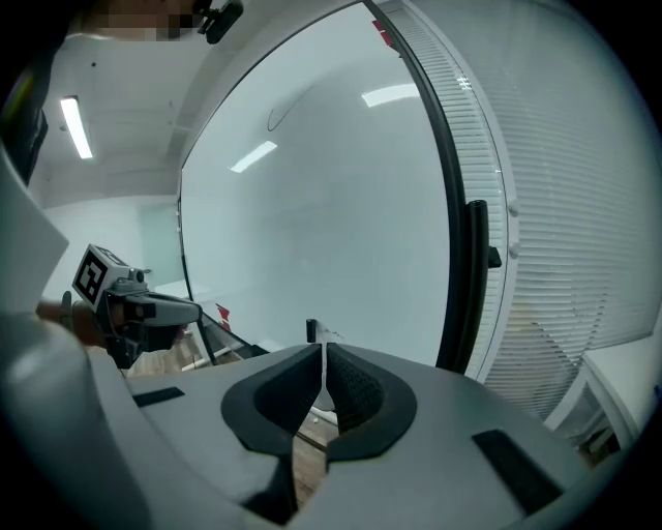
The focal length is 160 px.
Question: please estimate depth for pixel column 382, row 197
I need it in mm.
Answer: It's about 171 millimeters away.

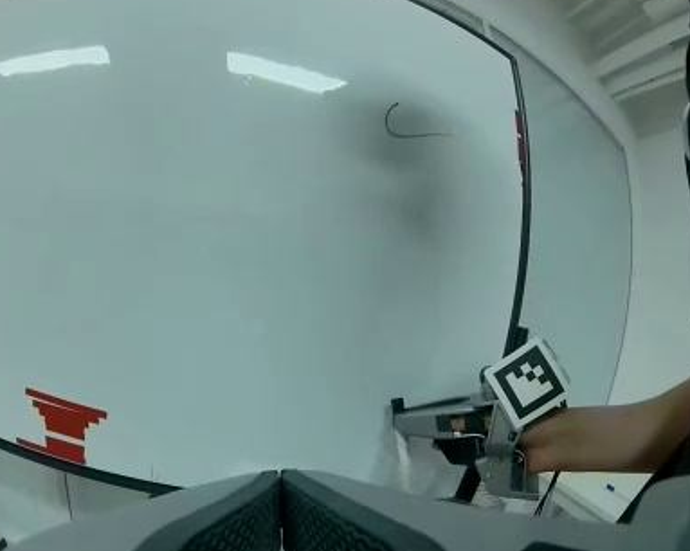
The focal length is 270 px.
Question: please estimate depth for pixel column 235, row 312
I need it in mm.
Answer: It's about 288 millimeters away.

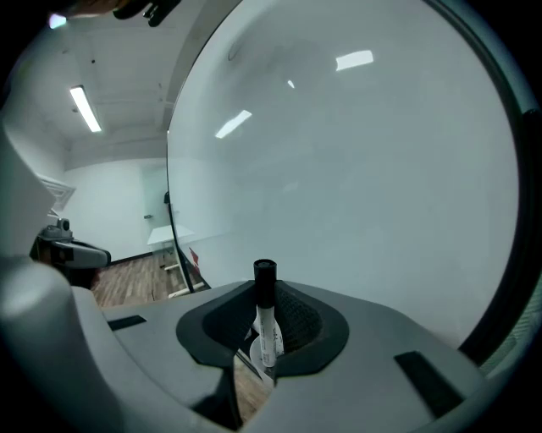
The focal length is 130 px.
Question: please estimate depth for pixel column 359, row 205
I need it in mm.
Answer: It's about 70 millimeters away.

